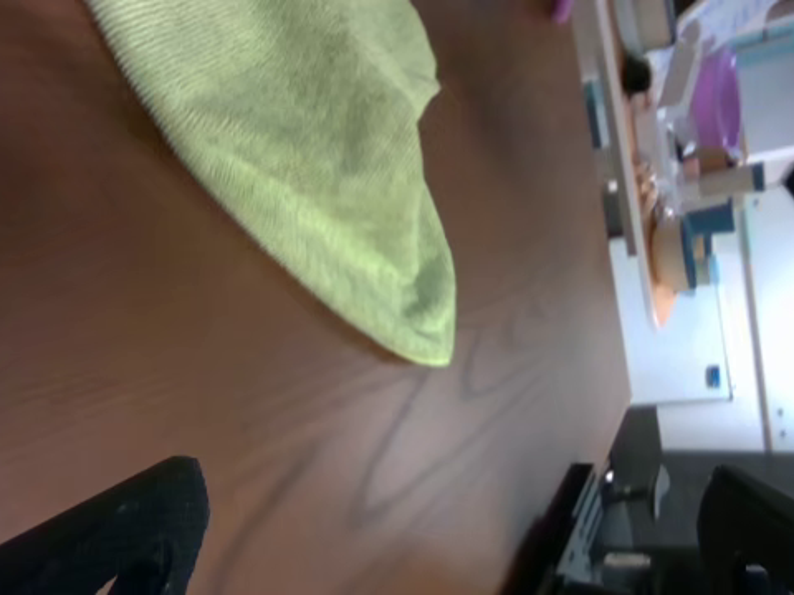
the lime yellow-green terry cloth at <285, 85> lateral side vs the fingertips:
Left
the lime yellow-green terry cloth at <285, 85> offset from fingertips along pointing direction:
20.0cm
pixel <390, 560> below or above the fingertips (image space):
Below
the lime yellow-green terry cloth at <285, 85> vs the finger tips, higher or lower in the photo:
Higher
